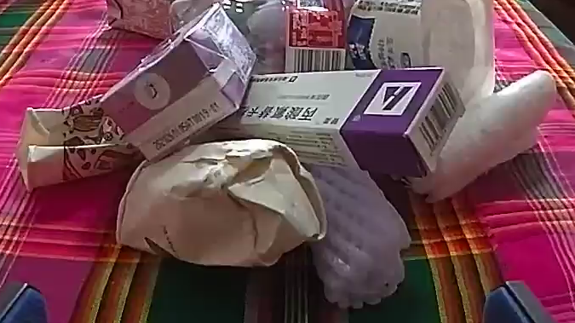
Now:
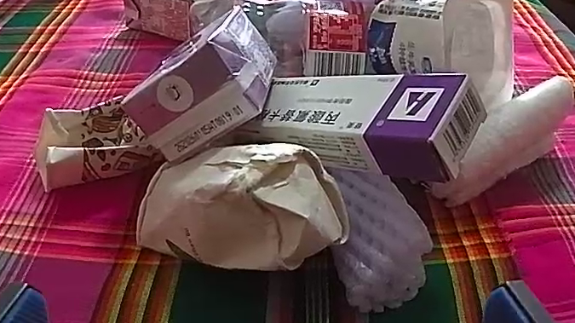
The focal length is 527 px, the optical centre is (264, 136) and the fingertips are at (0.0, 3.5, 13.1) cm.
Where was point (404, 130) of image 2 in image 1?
[380, 125]
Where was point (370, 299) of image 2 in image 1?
[349, 295]
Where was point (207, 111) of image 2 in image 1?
[185, 108]
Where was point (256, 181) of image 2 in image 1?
[231, 176]
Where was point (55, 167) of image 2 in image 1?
[36, 166]
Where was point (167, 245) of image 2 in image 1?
[146, 242]
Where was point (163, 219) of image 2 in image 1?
[142, 217]
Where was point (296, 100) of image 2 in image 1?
[274, 96]
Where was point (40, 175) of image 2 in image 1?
[22, 175]
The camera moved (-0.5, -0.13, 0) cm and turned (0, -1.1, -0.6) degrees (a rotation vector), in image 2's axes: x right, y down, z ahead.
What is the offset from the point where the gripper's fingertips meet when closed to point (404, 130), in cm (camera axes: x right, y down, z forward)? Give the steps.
Same point in image 1: (380, 125)
Lens distortion: too large to triangulate
Estimated depth ≈ 17.7 cm
Right of the camera = (x - centre x) * depth / focal length = (404 - 264) * 17.7 / 527 = 4.7 cm
Down from the camera = (y - centre y) * depth / focal length = (130 - 136) * 17.7 / 527 = -0.2 cm
Offset = (right, down, depth) - fingertips = (4.7, -0.2, 17.7) - (0.0, 3.5, 13.1) = (4.7, -3.7, 4.6) cm
Would the fingertips close on that exact spot? no
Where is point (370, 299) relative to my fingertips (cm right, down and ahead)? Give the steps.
Same point in image 1: (349, 295)
Lens distortion: too large to triangulate
Estimated depth ≈ 18.5 cm
Right of the camera ≈ 3.9 cm
Down from the camera ≈ 6.0 cm
Offset = (right, down, depth) - fingertips = (3.9, 6.0, 18.5) - (0.0, 3.5, 13.1) = (3.9, 2.5, 5.4) cm
Would the fingertips close on that exact spot? no
